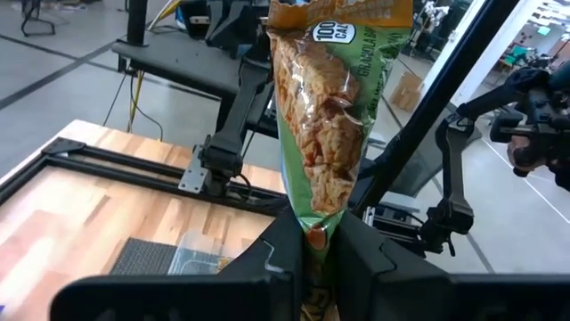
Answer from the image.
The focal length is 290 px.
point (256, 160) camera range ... 2.14 meters.
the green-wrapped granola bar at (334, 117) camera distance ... 0.08 meters.
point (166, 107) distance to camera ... 2.46 meters.
